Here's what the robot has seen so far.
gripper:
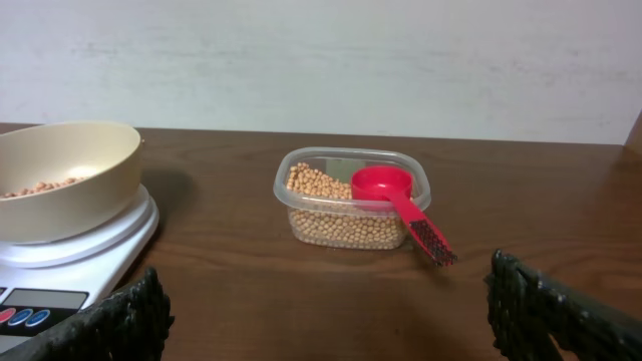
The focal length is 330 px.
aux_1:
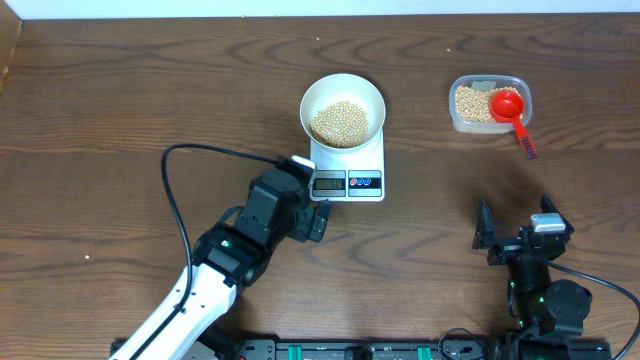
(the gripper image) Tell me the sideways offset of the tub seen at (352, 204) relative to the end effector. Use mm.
right 31 mm
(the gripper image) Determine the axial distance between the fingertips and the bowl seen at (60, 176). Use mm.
270 mm
